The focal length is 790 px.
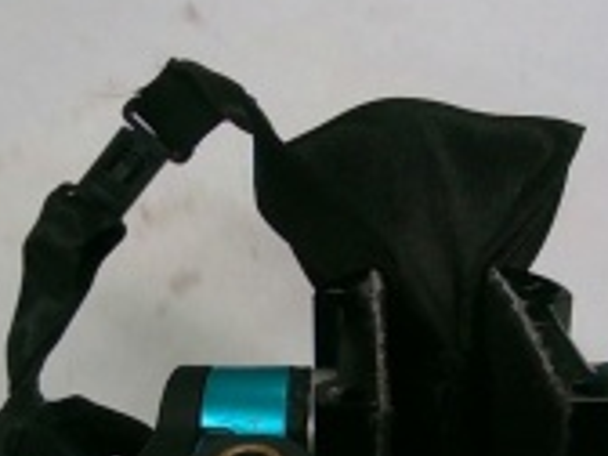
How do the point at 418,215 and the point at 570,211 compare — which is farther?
the point at 570,211

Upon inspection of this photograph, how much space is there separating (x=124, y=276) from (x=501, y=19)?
16.2cm

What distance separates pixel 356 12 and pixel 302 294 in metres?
0.139

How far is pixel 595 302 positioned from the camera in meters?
0.192

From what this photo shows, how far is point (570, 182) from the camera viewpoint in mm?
223

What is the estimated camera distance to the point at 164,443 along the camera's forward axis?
7.9 centimetres

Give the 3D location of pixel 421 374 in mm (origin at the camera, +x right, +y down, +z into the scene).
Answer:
(15, 19, 99)

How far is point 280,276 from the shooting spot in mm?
217

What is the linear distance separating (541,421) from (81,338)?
0.522 ft

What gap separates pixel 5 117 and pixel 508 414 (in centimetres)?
25.4

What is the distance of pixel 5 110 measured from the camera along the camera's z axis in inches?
11.84

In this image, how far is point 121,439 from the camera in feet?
0.436

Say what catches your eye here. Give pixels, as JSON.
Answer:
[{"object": "thin black strap", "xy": [70, 287]}]

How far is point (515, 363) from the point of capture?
88 millimetres

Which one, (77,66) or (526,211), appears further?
(77,66)

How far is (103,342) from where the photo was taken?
0.212 m

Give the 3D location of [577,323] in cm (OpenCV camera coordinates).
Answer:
(6.7, 2.4, 18.9)

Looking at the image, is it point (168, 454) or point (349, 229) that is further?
point (349, 229)
